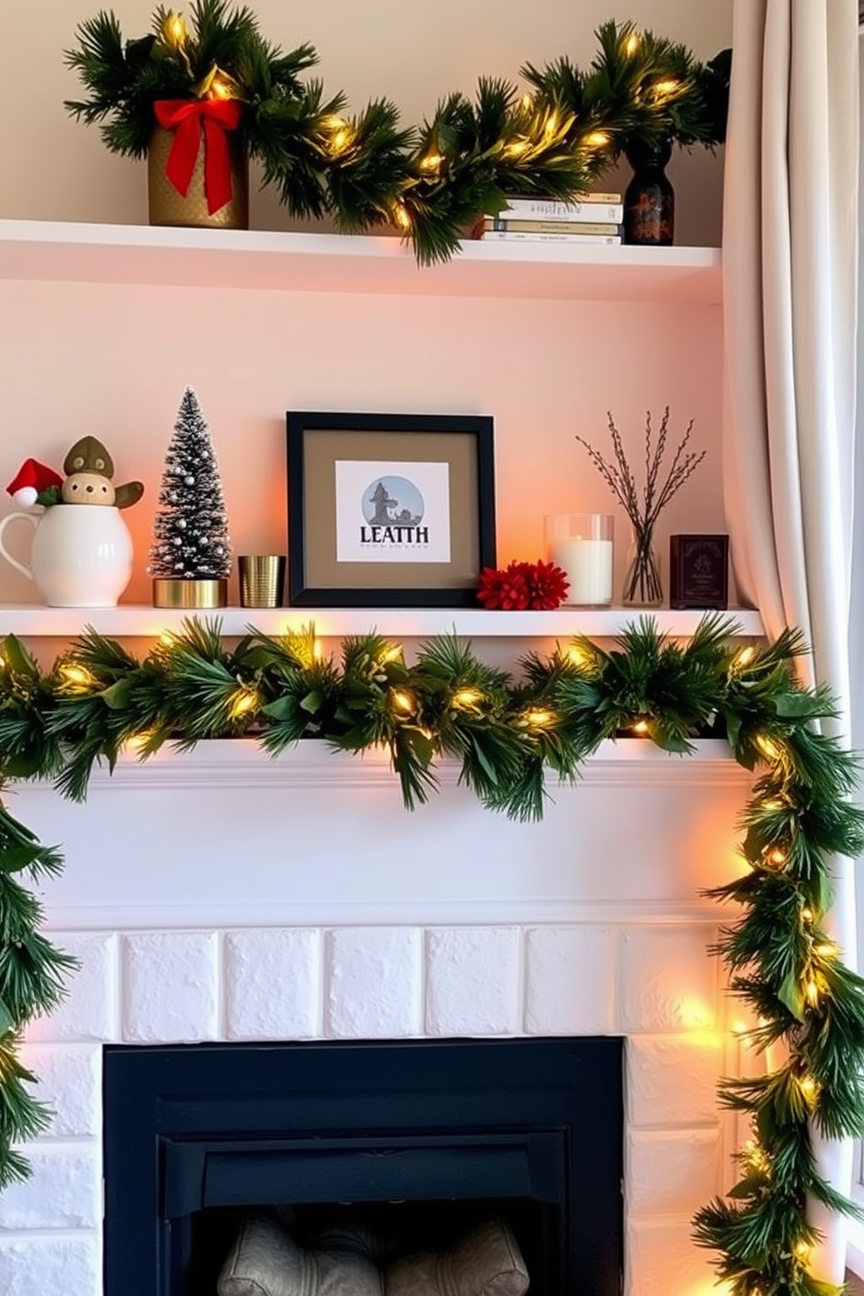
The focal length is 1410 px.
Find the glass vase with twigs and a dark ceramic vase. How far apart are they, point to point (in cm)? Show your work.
Glass vase with twigs: pixel (644, 499), depth ≈ 222.4 cm
Dark ceramic vase: pixel (649, 196), depth ≈ 209.1 cm
Gap across the image ≈ 43.7 cm
Depth gap = 222.4 - 209.1 = 13.3 cm
Total distance = √(gap across the image² + depth gap²) = √(43.7² + 13.3²) = 45.7 cm
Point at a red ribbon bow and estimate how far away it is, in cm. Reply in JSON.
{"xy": [189, 143], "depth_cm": 197.7}
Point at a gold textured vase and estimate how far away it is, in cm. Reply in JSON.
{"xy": [196, 194], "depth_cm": 199.5}
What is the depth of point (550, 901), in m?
2.104
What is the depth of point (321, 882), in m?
2.069
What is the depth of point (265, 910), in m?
2.061
